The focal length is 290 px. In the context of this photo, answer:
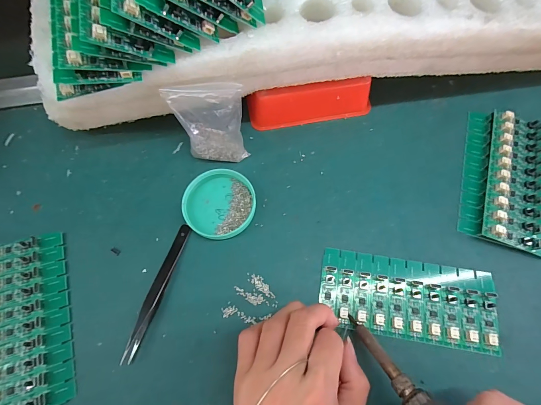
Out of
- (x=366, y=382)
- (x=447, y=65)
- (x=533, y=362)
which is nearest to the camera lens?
(x=366, y=382)

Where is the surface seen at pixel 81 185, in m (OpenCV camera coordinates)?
(-0.191, -0.017, 0.296)

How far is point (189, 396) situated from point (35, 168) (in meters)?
0.274

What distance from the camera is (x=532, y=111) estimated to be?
12.15 inches

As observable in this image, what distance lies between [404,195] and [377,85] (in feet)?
0.420

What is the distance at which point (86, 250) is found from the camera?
0.270 metres

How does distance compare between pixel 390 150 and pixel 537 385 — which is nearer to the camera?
pixel 537 385

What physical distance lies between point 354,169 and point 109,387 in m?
0.278

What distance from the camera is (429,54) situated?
0.256 metres

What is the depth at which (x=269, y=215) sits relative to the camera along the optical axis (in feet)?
0.908

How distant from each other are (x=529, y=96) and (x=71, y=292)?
19.53 inches

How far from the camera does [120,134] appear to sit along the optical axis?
12.60 inches

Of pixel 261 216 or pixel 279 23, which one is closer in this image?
pixel 279 23

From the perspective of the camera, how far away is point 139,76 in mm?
235

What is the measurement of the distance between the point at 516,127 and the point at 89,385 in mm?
445

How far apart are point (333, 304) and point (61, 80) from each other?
0.907 feet

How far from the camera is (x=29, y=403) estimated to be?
0.214 m

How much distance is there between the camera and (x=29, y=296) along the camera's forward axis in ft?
0.803

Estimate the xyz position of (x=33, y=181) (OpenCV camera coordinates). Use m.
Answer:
(-0.245, -0.022, 0.303)

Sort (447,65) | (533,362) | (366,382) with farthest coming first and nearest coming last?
(447,65), (533,362), (366,382)

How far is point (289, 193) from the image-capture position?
0.939 feet

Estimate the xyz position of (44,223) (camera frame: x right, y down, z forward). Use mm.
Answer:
(-217, 20, 281)
